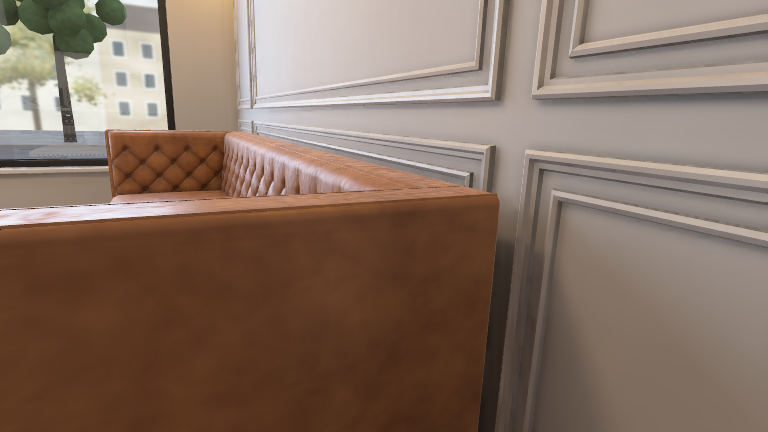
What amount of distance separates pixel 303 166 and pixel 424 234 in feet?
2.096

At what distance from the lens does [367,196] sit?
0.605 metres

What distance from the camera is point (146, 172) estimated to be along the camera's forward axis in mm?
2496

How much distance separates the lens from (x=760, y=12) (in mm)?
422

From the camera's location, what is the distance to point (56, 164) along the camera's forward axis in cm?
308.0

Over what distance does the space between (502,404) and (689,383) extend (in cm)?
35.6

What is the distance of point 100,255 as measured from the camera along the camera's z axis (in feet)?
1.399

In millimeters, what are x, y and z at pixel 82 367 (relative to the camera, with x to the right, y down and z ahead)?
(-321, 161, 441)

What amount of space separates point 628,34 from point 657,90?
97 mm

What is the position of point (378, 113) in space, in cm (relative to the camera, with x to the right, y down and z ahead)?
(-1.6, -29.6, 119.4)

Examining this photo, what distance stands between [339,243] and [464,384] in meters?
0.365

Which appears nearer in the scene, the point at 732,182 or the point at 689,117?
the point at 732,182

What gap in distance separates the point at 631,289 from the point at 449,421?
0.375m

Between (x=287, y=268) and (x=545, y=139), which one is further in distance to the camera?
(x=545, y=139)

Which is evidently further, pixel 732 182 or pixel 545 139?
pixel 545 139

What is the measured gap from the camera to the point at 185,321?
1.573ft

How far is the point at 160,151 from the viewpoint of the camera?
2.517 metres

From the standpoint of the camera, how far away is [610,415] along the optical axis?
0.607 m

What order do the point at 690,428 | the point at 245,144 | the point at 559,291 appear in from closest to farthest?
1. the point at 690,428
2. the point at 559,291
3. the point at 245,144

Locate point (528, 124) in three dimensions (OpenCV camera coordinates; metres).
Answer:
(0.245, -0.155, 0.703)

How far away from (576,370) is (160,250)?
0.619 m

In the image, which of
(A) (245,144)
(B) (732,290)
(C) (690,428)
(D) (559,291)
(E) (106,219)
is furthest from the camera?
(A) (245,144)

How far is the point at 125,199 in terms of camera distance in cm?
230.2
